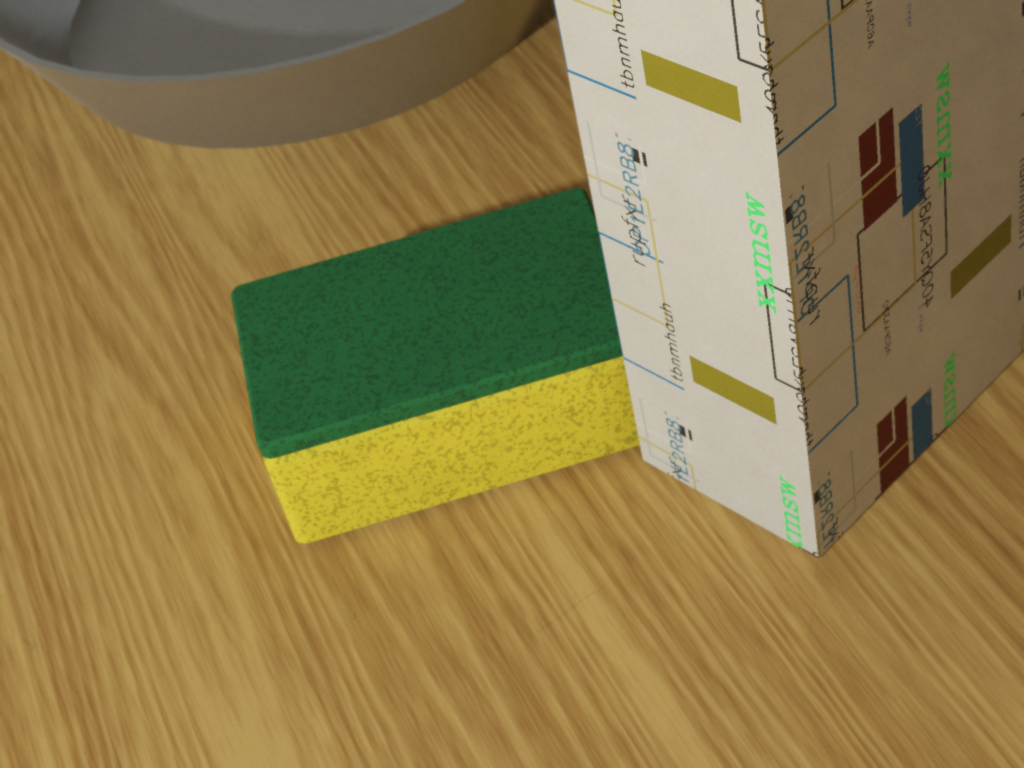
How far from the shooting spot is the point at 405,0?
2.151 feet

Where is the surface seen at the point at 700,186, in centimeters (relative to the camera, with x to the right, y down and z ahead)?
(4.0, -4.2, 38.5)

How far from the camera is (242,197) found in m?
0.595

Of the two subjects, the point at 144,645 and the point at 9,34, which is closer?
the point at 144,645

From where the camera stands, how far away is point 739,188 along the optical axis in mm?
375

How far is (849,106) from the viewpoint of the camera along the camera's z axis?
1.219ft

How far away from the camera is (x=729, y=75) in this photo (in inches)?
13.97

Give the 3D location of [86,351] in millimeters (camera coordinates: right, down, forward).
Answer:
(-129, -10, 553)

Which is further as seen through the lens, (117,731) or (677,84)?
(117,731)

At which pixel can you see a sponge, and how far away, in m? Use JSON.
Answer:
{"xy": [435, 365], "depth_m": 0.461}

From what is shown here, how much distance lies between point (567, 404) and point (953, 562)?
0.103 m

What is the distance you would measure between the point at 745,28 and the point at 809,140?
0.033m

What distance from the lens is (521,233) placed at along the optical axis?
0.492 m

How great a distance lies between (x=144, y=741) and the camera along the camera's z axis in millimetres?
443

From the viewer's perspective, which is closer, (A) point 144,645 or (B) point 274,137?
(A) point 144,645

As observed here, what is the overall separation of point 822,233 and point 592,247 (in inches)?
4.26

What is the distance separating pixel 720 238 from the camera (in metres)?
0.391

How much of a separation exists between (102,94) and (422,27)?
0.358ft
